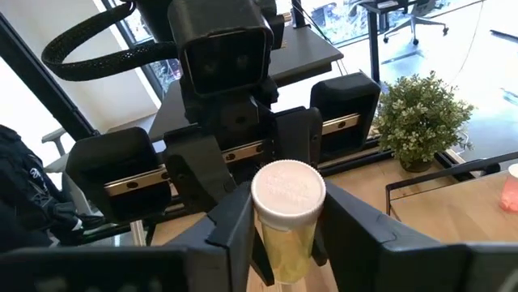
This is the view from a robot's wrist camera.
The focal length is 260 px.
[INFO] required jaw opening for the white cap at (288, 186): 2.5 cm
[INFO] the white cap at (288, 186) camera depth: 9.1 cm
